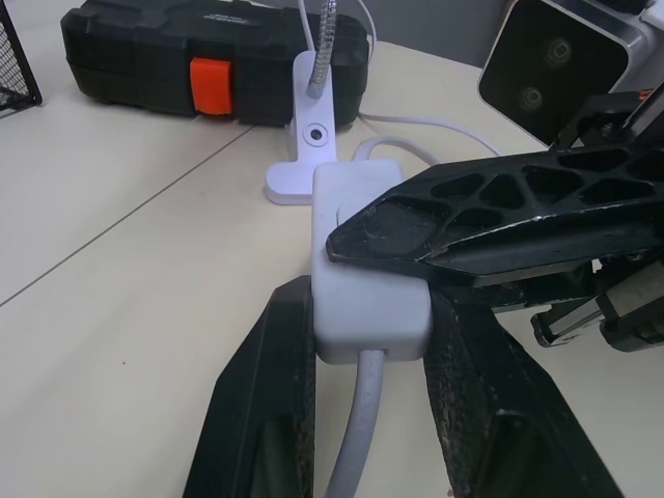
Operator: Say the depth of the spot at (85,333). (Unit: centimetres)
Robot: 19.8
Operator: Can you tell how far the switch @ (369,311) is from the camera? (Unit: centimetres)
Robot: 7.9
Operator: I'd like the distance from the camera to the spot at (164,105). (Unit: centimetres)
Robot: 33.7
Operator: Which of these is closer to the viewer: the spot at (302,117) or the spot at (330,216)?
Robot: spot at (330,216)
Operator: Order the spot at (628,78) and the spot at (368,202) by distance to the camera: which is closest?
Robot: spot at (368,202)
Operator: Where along the depth axis is the spot at (261,85), counting from the camera? (Unit: centimetres)
Robot: 32.6
Operator: What's the as-the-crow-flies distance from the spot at (368,202) to the switch @ (369,311)? (Unit: centimetres)
Robot: 2.5
